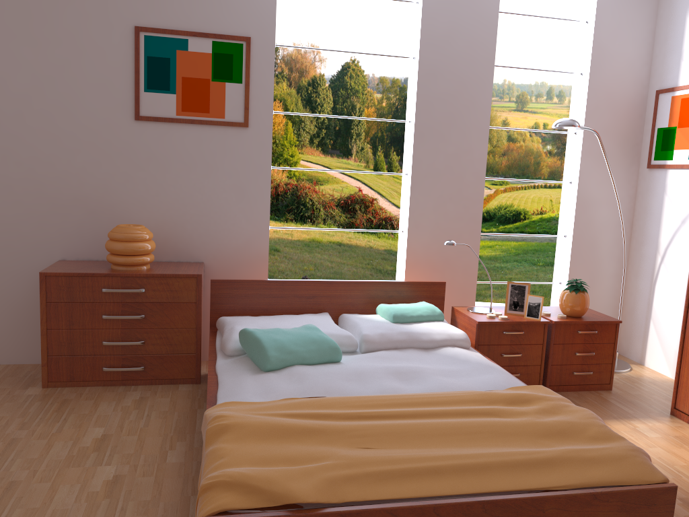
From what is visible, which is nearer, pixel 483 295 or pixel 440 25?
pixel 440 25

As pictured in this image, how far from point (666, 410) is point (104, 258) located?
328 cm

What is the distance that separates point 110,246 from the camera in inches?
126

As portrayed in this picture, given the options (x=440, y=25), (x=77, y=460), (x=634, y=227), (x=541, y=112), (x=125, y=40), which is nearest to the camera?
(x=77, y=460)

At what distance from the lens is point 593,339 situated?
347cm

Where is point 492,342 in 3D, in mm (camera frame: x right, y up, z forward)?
(826, -468, 3337)

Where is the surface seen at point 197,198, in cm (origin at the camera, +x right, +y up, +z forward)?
(-88, 36, 356)

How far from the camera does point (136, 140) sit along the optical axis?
3443 mm

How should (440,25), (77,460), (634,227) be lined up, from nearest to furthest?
(77,460) < (440,25) < (634,227)

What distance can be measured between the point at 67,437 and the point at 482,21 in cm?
329

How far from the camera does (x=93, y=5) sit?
130 inches

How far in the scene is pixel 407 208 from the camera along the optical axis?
153 inches

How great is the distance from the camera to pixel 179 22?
340 centimetres

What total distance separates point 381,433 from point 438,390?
0.54 metres

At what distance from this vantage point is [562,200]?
4.25 meters

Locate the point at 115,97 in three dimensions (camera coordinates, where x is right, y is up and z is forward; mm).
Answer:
(-1300, 911, 3386)

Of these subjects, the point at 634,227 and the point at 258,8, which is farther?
the point at 634,227

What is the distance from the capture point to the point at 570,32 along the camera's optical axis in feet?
18.6

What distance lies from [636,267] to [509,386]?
2.11 m

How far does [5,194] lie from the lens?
334 cm

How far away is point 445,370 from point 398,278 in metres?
1.29

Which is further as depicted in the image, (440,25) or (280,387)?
(440,25)

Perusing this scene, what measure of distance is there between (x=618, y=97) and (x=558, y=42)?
6.28 feet
